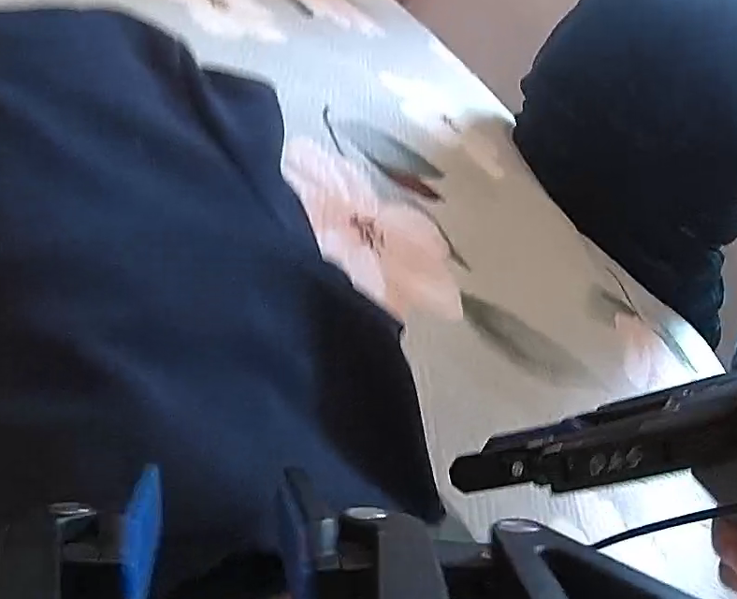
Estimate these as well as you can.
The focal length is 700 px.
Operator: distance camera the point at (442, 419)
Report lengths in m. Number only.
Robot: 0.418
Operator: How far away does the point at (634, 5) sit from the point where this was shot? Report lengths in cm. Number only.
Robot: 89.1
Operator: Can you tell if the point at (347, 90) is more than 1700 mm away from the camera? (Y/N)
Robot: N
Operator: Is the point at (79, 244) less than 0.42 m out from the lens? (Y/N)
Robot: Y
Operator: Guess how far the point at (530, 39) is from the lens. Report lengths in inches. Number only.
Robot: 72.0
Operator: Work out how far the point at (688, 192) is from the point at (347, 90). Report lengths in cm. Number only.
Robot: 53.4
